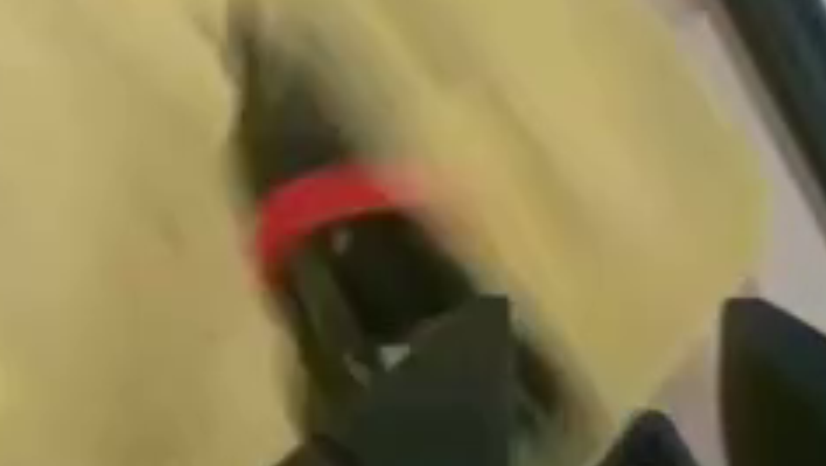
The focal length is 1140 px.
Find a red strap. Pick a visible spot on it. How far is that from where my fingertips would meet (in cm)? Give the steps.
Where the fingertips would meet: pixel (623, 336), depth ≈ 10.9 cm
Red strap: pixel (348, 190), depth ≈ 28.6 cm
Forward = object depth - fingertip depth = 28.6 - 10.9 = 17.7 cm
Right of the fingertips ≈ -5.2 cm
Down from the fingertips ≈ -0.6 cm
Distance = √(forward² + right² + down²) = √(17.7² + (-5.2)² + (-0.6)²) = 18.5 cm
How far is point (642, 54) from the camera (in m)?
0.27
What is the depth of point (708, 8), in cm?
35.0
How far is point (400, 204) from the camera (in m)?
0.29
